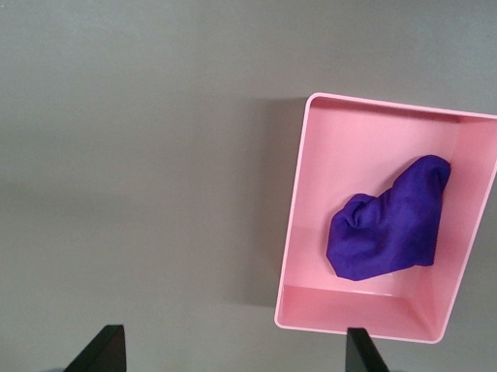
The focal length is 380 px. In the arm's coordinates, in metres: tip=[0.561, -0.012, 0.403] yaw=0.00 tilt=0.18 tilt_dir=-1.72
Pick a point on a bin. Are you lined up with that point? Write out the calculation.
Bin: pixel (359, 315)
Where the gripper would land: (261, 160)
Gap right in the image ≈ 0.148 m
Gap up in the image ≈ -0.229 m
Image right, in the arm's axes = (cos(yaw), sin(yaw)) = (cos(0.00), sin(0.00)) = (1.000, 0.000)
Image up, in the arm's axes = (-sin(yaw), cos(yaw)) = (0.000, 1.000)
Move = gap right * image right + gap up * image up = 0.148 * (1.000, 0.000) + (-0.229) * (0.000, 1.000) = (0.148, -0.229) m
Goal = tip + move = (0.561, -0.012) + (0.148, -0.229) = (0.709, -0.241) m
Length of the move = sqrt(0.148^2 + (-0.229)^2) = 0.273 m
Lined up (within 0.02 m)? 0.273 >= 0.02, so no
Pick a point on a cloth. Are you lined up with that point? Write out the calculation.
Cloth: pixel (389, 227)
Where the gripper would land: (261, 160)
Gap right in the image ≈ 0.184 m
Gap up in the image ≈ -0.090 m
Image right, in the arm's axes = (cos(yaw), sin(yaw)) = (cos(0.00), sin(0.00)) = (1.000, 0.000)
Image up, in the arm's axes = (-sin(yaw), cos(yaw)) = (0.000, 1.000)
Move = gap right * image right + gap up * image up = 0.184 * (1.000, 0.000) + (-0.090) * (0.000, 1.000) = (0.184, -0.090) m
Goal = tip + move = (0.561, -0.012) + (0.184, -0.090) = (0.745, -0.102) m
Length of the move = sqrt(0.184^2 + (-0.090)^2) = 0.205 m
Lined up (within 0.02 m)? 0.205 >= 0.02, so no
